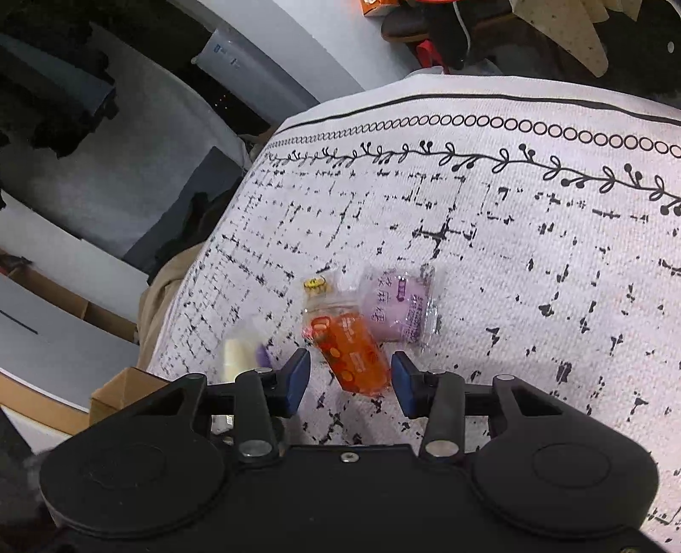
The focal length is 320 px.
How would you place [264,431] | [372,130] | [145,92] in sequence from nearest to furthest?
[264,431], [372,130], [145,92]

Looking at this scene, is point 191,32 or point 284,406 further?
point 191,32

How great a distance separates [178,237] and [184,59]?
3.645 feet

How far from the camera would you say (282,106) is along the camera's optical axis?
4.040 ft

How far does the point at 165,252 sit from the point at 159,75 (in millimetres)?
1068

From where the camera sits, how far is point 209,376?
310 millimetres

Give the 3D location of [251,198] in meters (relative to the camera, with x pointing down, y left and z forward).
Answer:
(-0.109, 0.129, 0.399)

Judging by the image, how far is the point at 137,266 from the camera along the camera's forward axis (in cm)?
153.9

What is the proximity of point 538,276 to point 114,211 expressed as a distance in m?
1.953

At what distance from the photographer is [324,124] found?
1.154 feet

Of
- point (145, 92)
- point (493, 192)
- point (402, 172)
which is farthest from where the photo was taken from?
point (145, 92)

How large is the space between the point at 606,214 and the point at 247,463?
0.180 m

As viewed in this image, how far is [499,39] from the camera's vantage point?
1.419ft

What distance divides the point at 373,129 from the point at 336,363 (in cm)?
21.7

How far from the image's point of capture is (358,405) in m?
0.172

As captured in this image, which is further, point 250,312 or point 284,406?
point 250,312

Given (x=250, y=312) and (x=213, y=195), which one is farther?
(x=213, y=195)

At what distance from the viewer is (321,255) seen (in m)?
0.252

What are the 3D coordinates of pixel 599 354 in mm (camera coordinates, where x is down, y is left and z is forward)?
(32, -110, 103)

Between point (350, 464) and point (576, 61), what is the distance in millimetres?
666

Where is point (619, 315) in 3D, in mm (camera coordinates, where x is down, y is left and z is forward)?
(16, -122, 102)

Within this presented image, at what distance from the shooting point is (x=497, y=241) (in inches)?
6.32

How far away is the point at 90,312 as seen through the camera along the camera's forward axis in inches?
52.93
